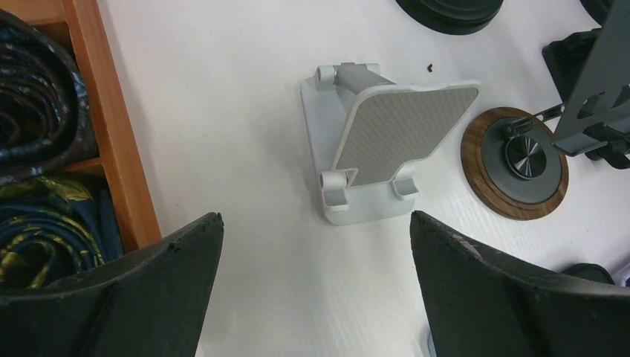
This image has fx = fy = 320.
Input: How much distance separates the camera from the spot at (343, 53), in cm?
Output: 25.5 centimetres.
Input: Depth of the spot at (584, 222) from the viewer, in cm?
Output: 25.4 centimetres.
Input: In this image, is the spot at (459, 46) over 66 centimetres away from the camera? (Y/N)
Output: N.
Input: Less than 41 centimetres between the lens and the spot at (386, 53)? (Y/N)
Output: Y.
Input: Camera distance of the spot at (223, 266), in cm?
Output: 19.9 centimetres.
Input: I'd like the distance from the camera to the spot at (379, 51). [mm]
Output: 262 millimetres.
